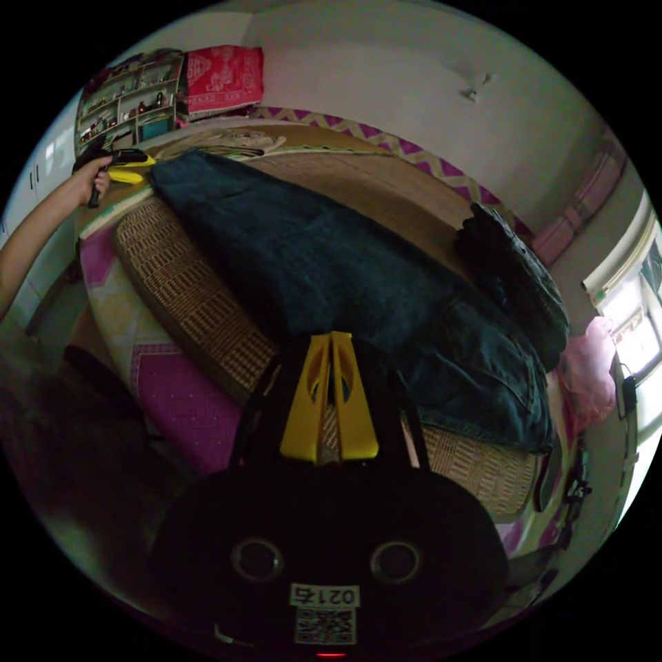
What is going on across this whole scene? A fisheye view shows a bedroom with dark clothes spread on a woven mat over a patterned bed cover. A hand on the left grips a black and yellow tool, and a black gripper with yellow jaws is in the foreground. Shelves with small items and a red patterned fabric are at the back, and daylight comes from a window on the right.
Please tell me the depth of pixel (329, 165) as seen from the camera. 24.5 in or so.
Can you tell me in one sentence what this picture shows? A gripper with yellow jaws is held over a bed where dark clothing is laid out, while a hand at the left holds another yellow-tipped tool.
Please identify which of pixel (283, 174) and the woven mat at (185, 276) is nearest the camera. The woven mat at (185, 276), by the look of it.
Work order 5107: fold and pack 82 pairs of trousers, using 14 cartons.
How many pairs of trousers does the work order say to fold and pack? The work order says to fold and pack 82 pairs of trousers.
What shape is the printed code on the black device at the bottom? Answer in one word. Square
